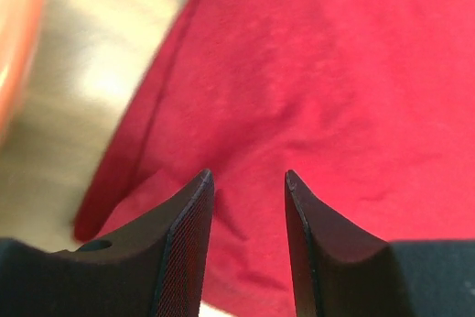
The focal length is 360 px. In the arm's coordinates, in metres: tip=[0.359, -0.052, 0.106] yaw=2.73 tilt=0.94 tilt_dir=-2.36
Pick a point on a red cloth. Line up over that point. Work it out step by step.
Red cloth: pixel (364, 51)
Going straight down, the gripper lands at: (188, 161)
Gap right in the picture: about 0.143 m
Gap up in the picture: about 0.082 m
Picture right, in the arm's axes = (cos(yaw), sin(yaw)) = (cos(2.73), sin(2.73)) = (-0.916, 0.400)
Picture up, in the arm's axes = (-sin(yaw), cos(yaw)) = (-0.400, -0.916)
Move = gap right * picture right + gap up * picture up = 0.143 * (-0.916, 0.400) + 0.082 * (-0.400, -0.916) = (-0.164, -0.018) m
Target = tip + move = (0.359, -0.052) + (-0.164, -0.018) = (0.195, -0.070) m
Distance to move = sqrt((-0.164)^2 + (-0.018)^2) = 0.165 m
Lined up to begin with (within 0.02 m)? 0.165 >= 0.02, so no
